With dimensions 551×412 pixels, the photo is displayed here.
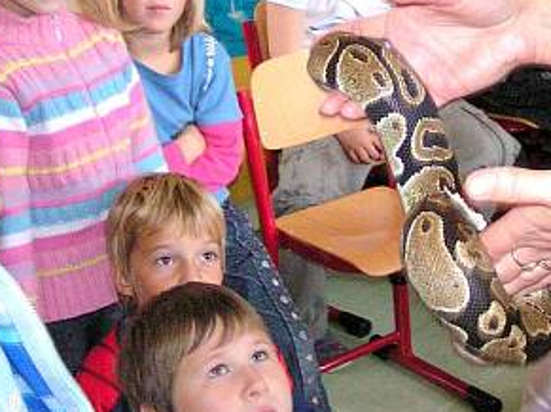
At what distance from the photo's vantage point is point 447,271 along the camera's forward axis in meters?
1.78

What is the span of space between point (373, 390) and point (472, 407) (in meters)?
0.37

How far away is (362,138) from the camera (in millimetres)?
3633

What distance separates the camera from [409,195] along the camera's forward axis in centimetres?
217

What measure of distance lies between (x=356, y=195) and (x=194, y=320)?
1756 mm

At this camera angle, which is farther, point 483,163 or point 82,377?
point 483,163

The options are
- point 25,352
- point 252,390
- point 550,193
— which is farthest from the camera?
point 252,390

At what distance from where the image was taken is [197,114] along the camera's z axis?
327 centimetres

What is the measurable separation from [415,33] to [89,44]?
1.24m

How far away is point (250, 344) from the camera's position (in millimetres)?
2114

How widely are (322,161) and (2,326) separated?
2283 mm

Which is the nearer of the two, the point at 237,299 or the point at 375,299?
the point at 237,299

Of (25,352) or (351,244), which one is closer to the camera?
(25,352)

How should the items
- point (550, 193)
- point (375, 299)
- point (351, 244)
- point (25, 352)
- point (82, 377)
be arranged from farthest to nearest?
point (375, 299) → point (351, 244) → point (82, 377) → point (25, 352) → point (550, 193)

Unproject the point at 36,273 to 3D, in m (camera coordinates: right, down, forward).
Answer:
(-0.60, 0.17, 2.74)

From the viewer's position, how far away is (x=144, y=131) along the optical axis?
114 inches

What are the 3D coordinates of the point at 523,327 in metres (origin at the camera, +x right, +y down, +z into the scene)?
(0.43, 0.21, 1.81)

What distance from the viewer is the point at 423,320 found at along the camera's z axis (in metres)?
4.25

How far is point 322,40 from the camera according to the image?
2343 mm

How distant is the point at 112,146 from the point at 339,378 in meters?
1.48

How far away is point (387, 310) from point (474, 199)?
3.11 meters

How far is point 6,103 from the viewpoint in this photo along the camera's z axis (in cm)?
260

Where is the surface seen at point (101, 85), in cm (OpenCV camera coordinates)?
(-45, -31, 279)
